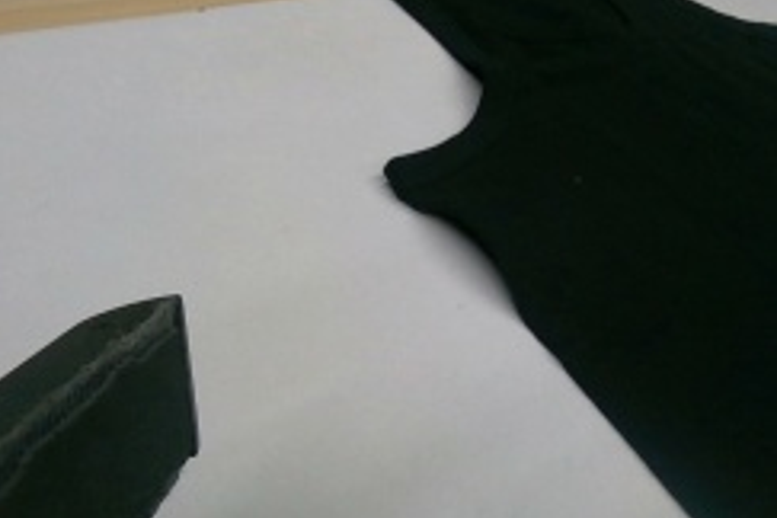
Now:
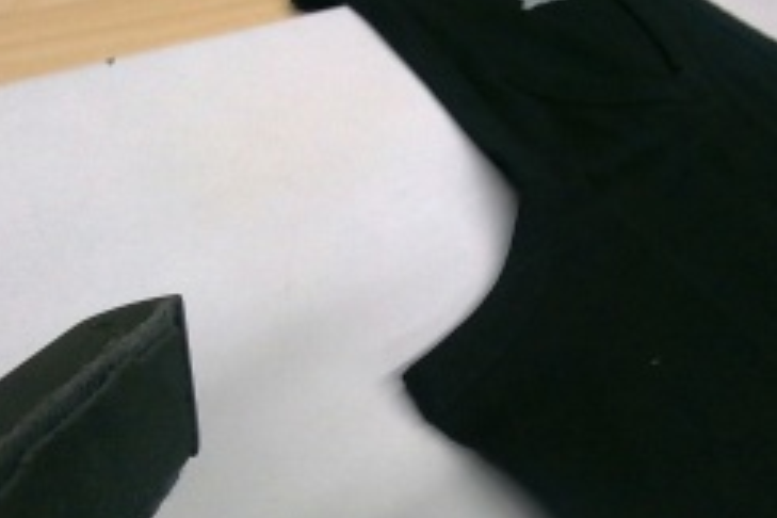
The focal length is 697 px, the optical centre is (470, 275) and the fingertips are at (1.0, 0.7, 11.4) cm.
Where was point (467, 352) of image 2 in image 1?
[433, 162]
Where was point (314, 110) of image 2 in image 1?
[344, 40]
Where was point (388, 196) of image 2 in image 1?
[390, 86]
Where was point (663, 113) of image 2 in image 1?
[614, 50]
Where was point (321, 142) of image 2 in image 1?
[346, 56]
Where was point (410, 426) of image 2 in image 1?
[387, 205]
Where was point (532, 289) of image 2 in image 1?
[489, 136]
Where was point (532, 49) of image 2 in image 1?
[514, 12]
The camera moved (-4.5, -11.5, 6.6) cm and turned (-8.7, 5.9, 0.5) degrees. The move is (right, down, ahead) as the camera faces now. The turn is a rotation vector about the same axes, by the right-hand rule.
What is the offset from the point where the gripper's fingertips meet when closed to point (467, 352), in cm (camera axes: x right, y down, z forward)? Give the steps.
Same point in image 1: (433, 162)
Lens distortion: small
Corrected for the turn = (433, 162) rotated by (8.7, -5.9, -0.5) degrees = (356, 48)
Shift in y = 48 - 352 = -304 px
Pixels from centre = 48 - 275 = -227 px
Depth = (focal length * move down - pixels from centre * move ahead) / shift = (697 * (-11.5) - (-227) * 6.6) / (-304) = (-8015.5 - (-1498.2)) / (-304) = -6517.3 / (-304) = 21.4 cm
Right of the camera = (x - centre x) * depth / focal length = (467 - 470) * 21.4 / 697 = -0.1 cm
Down from the camera = (y - centre y) * depth / focal length = (352 - 275) * 21.4 / 697 = 2.4 cm
From the fingertips = (right, down, depth) - fingertips = (-0.1, 2.4, 21.4) - (1.0, 0.7, 11.4) = (-1.1, 1.7, 10.0) cm
Between the fingers? no
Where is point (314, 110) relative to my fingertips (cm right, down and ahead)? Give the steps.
Same point in image 1: (344, 40)
Lens distortion: small
Corrected for the turn = (344, 40) rotated by (8.7, -5.9, -0.5) degrees = (254, -92)
Shift in y = -92 - 110 = -202 px
Pixels from centre = -92 - 275 = -367 px
Depth = (focal length * move down - pixels from centre * move ahead) / shift = (697 * (-11.5) - (-367) * 6.6) / (-202) = (-8015.5 - (-2422.2)) / (-202) = -5593.3 / (-202) = 27.7 cm
Right of the camera = (x - centre x) * depth / focal length = (314 - 470) * 27.7 / 697 = -6.2 cm
Down from the camera = (y - centre y) * depth / focal length = (110 - 275) * 27.7 / 697 = -6.6 cm
From the fingertips = (right, down, depth) - fingertips = (-6.2, -6.6, 27.7) - (1.0, 0.7, 11.4) = (-7.2, -7.3, 16.3) cm
Between the fingers? no
